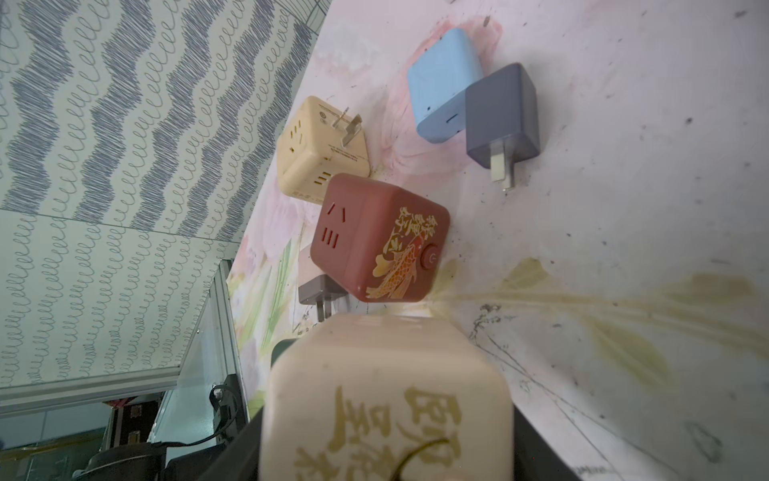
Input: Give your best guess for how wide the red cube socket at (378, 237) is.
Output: 7.6 cm.
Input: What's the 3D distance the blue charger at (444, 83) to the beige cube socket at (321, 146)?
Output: 9.2 cm.
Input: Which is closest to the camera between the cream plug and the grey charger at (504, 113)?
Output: The cream plug.
